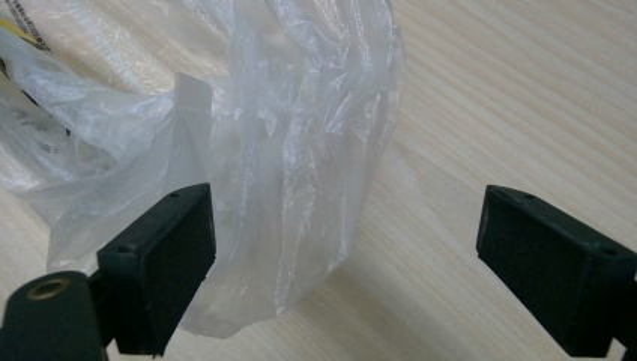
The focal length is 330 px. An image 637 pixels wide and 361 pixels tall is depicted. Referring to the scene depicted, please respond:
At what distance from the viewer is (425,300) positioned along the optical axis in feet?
0.523

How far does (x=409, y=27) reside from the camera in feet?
0.662

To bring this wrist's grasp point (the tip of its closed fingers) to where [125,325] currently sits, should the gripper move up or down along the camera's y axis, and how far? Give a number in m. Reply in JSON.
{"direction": "down", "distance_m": 0.020}

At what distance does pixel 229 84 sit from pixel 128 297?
14.6 centimetres

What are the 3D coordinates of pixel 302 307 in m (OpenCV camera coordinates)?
(-0.007, 0.061, 0.158)

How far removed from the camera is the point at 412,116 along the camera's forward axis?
0.186 m

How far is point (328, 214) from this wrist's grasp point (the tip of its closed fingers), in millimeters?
43

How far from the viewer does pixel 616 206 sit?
0.564ft

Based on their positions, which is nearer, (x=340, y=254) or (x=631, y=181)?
(x=340, y=254)

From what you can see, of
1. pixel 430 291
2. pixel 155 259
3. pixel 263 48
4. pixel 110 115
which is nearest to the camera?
pixel 155 259

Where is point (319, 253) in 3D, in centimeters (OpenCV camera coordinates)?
(0.1, 3.4, 15.5)

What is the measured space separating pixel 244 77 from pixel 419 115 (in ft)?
0.333

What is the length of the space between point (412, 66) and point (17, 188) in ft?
0.743

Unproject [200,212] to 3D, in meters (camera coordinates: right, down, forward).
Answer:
(-0.030, 0.008, 0.083)

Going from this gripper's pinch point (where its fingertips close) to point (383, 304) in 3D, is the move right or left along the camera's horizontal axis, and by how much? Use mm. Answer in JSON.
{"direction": "right", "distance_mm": 23}

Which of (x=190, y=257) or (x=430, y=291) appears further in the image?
(x=430, y=291)

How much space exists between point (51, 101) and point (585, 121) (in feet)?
0.873

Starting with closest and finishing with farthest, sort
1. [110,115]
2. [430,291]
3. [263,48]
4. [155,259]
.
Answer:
1. [155,259]
2. [110,115]
3. [430,291]
4. [263,48]

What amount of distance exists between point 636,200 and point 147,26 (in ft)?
0.976

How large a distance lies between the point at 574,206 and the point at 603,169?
2.9cm

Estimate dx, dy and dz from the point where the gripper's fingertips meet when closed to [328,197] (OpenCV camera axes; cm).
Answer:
(-0.4, -0.1, 4.1)

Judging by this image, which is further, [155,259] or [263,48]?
[263,48]

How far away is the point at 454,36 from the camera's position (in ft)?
0.657

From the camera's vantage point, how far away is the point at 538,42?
19.9 centimetres

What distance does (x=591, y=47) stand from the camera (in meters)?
0.198

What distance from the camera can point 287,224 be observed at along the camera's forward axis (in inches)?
5.97

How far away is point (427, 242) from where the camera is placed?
167 millimetres
